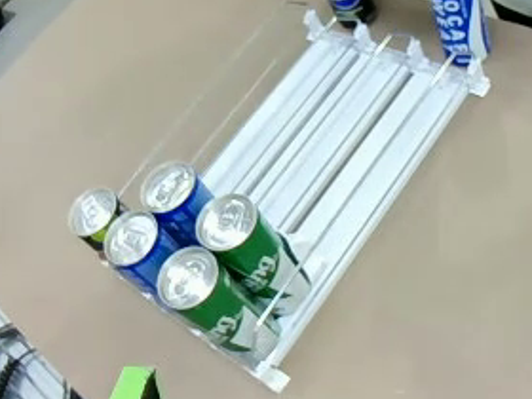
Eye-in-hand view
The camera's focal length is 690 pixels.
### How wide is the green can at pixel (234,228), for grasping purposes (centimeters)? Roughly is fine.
5 centimeters

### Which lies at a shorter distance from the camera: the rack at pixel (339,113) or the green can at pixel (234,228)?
The green can

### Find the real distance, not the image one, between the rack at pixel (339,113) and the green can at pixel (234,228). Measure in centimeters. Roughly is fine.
26 centimeters

